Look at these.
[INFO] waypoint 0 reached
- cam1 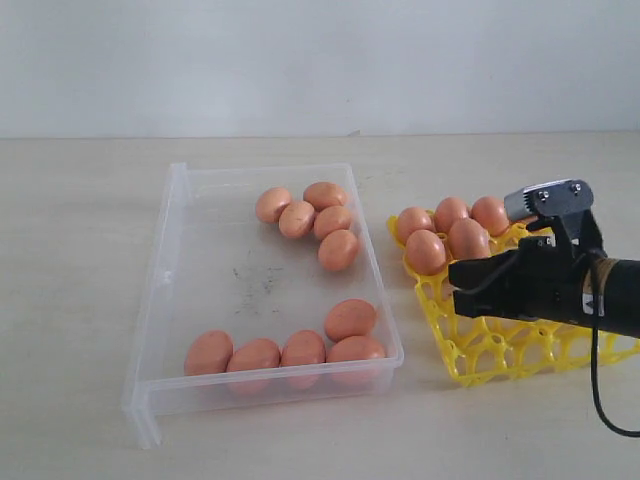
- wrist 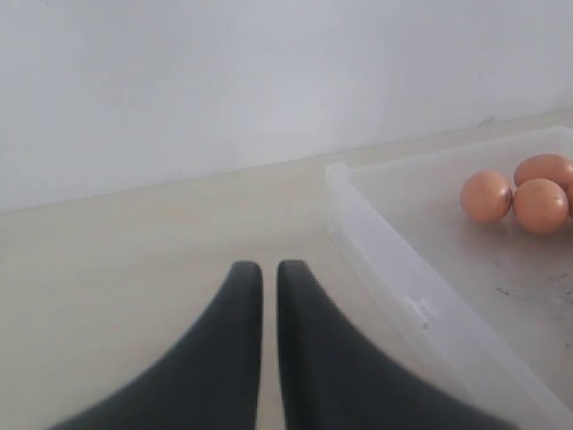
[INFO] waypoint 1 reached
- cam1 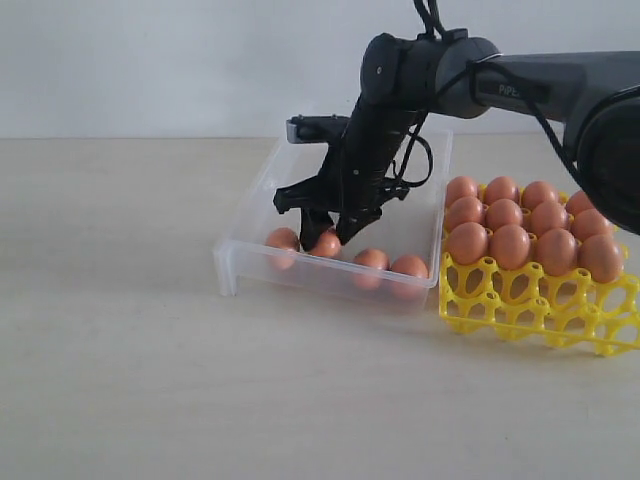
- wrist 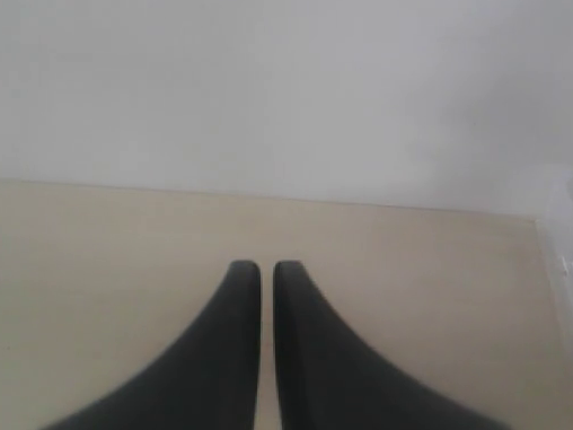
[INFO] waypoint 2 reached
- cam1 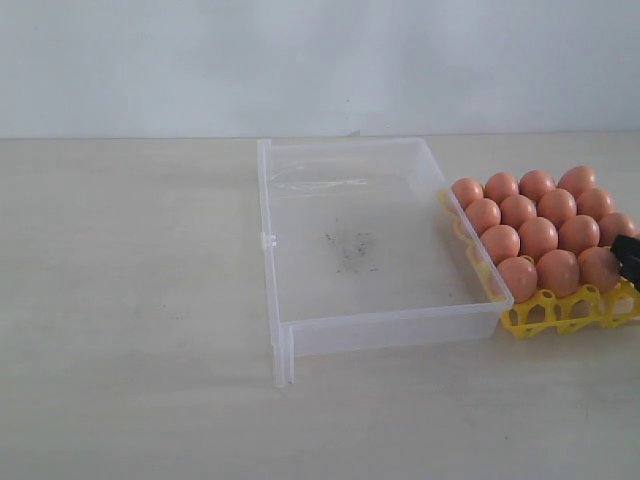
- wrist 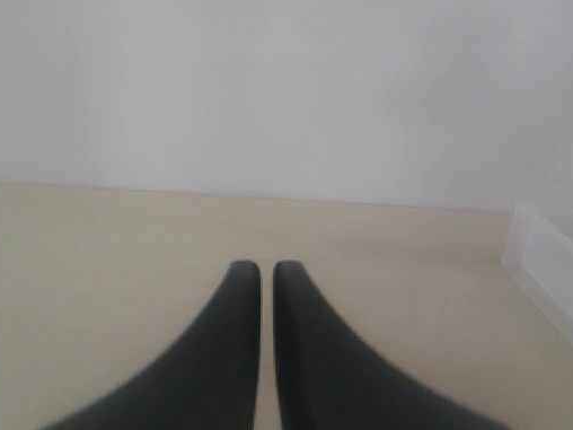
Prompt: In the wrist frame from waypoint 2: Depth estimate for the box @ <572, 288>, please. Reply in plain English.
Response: Roughly 45.7 centimeters.

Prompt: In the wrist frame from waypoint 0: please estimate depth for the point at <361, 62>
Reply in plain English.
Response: Looks like 63.6 centimeters.

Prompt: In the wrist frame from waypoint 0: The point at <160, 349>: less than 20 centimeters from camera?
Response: Nope.

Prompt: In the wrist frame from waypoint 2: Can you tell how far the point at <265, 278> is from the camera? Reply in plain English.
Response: It's about 10.6 centimeters away.

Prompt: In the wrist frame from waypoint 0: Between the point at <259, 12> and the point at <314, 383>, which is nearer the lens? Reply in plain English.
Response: The point at <314, 383> is in front.

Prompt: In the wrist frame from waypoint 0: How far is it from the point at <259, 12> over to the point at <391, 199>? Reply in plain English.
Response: Close to 24.4 centimeters.

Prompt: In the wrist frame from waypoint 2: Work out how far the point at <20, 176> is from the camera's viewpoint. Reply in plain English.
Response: Looks like 66.4 centimeters.

